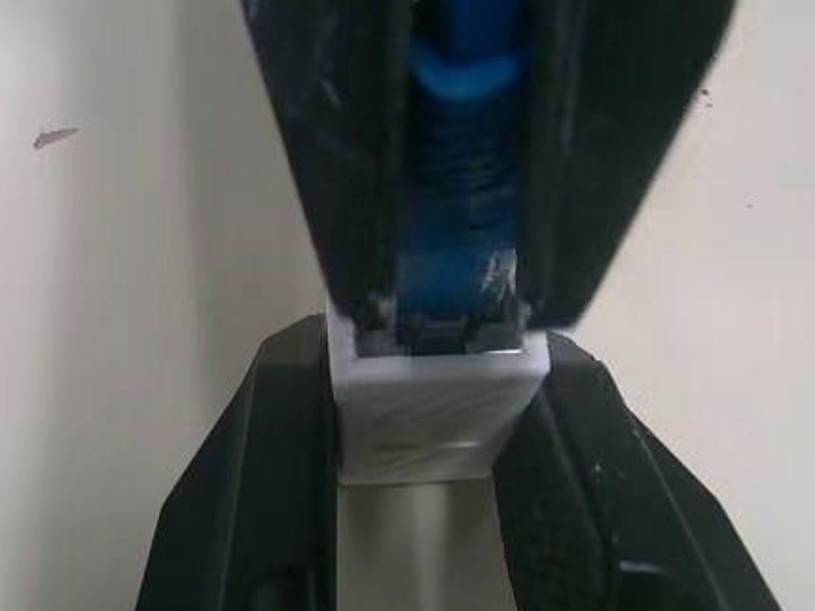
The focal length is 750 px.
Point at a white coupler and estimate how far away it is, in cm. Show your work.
Pixel: (434, 418)
Edge pixels: (334, 397), (533, 397)
Span in the image = 533 − 334 = 199 px
True span ≈ 2.0 cm
Distance = focal length × true span / span in the image = 750 × 2.0 / 199 = 7.5 cm
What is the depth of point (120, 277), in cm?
11.2
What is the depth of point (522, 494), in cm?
7.5
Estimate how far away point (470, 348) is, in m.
0.07
